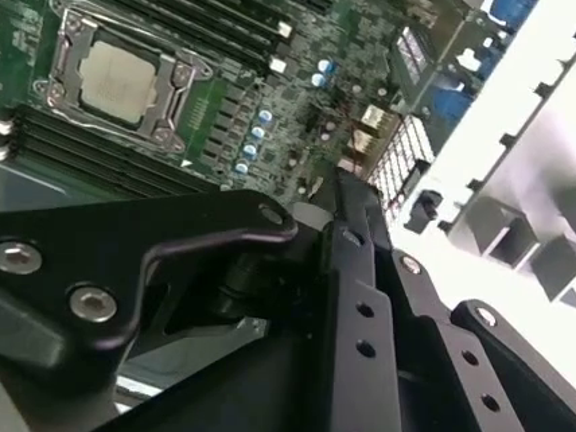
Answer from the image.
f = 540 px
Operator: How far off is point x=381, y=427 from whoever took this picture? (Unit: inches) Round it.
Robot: ~3in.
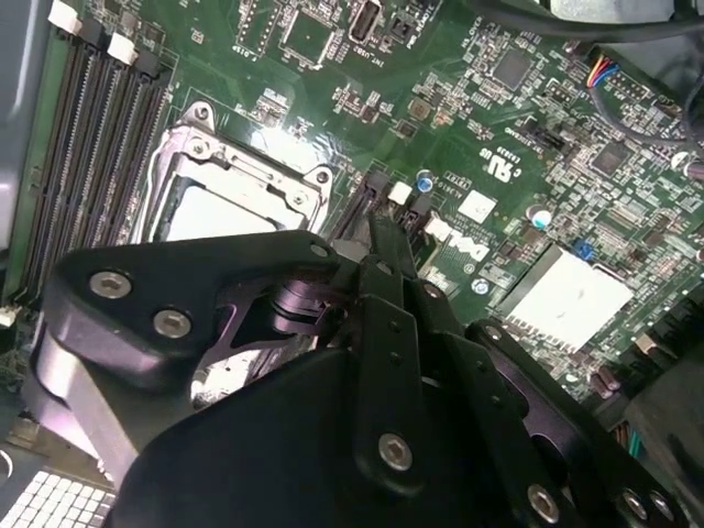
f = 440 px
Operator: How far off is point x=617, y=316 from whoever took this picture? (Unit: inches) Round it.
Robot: ~9in.
